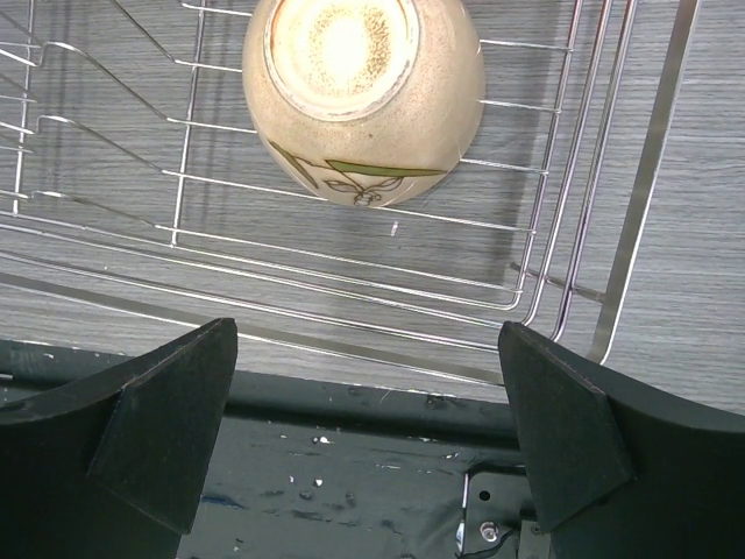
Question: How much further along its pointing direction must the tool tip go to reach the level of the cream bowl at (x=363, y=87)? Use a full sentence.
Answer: The fingertips would come level with the cream bowl at (x=363, y=87) after a forward move of 3.1 in.

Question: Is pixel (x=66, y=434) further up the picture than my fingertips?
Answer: No.

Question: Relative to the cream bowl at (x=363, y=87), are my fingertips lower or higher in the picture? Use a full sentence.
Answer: In the picture, the fingertips appear lower than the cream bowl at (x=363, y=87).

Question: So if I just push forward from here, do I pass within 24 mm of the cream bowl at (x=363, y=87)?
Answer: no

